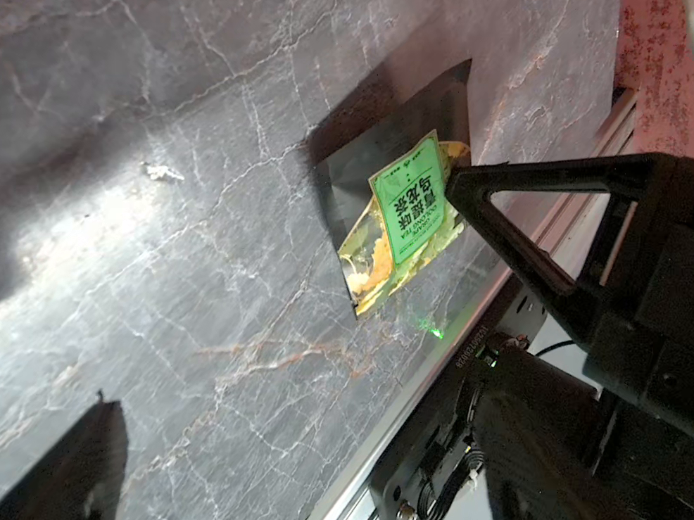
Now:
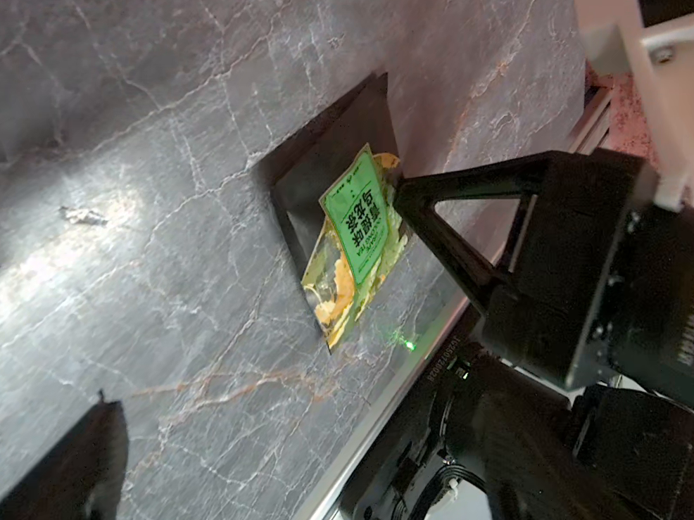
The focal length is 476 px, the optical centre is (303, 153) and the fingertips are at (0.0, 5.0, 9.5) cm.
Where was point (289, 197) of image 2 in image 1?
[336, 172]
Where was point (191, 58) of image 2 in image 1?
[264, 28]
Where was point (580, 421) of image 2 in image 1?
[607, 413]
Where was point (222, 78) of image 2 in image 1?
[289, 50]
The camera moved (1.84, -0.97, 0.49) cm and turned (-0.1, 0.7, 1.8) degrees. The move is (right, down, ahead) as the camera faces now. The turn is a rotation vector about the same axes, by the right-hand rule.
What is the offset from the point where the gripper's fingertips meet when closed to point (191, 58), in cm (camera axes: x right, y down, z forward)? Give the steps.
Match in image 1: (264, 28)
Lens distortion: small
Corrected for the turn = (264, 28) rotated by (0.1, -0.7, -1.8) degrees = (254, 28)
Disparity in x = 254 - 191 = 63 px
Pixels from centre = 254 - 303 = -49 px
Depth = (focal length × move right - pixels from centre × move ahead) / disparity = (476 × 1.84 - (-49) × 0.49) / 63 = (875.84 - (-24.01)) / 63 = 899.85 / 63 = 14.3 cm
Right of the camera ≈ -3.3 cm
Down from the camera ≈ -2.7 cm
Offset = (right, down, depth) - fingertips = (-3.3, -2.7, 14.3) - (0.0, 5.0, 9.5) = (-3.3, -7.7, 4.8) cm
Between the fingers? no
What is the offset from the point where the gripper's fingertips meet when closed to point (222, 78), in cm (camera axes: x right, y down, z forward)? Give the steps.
Match in image 1: (289, 50)
Lens distortion: small
Corrected for the turn = (289, 50) rotated by (0.1, -0.7, -1.8) degrees = (280, 50)
Disparity in x = 280 - 222 = 58 px
Pixels from centre = 280 - 303 = -23 px
Depth = (focal length × move right - pixels from centre × move ahead) / disparity = (476 × 1.84 - (-23) × 0.49) / 58 = (875.84 - (-11.27)) / 58 = 887.11 / 58 = 15.3 cm
Right of the camera = (x - centre x) × depth / focal length = (222 - 303) × 15.3 / 476 = -2.6 cm
Down from the camera = (y - centre y) × depth / focal length = (78 - 153) × 15.3 / 476 = -2.4 cm
Offset = (right, down, depth) - fingertips = (-2.6, -2.4, 15.3) - (0.0, 5.0, 9.5) = (-2.6, -7.4, 5.8) cm
Between the fingers? no
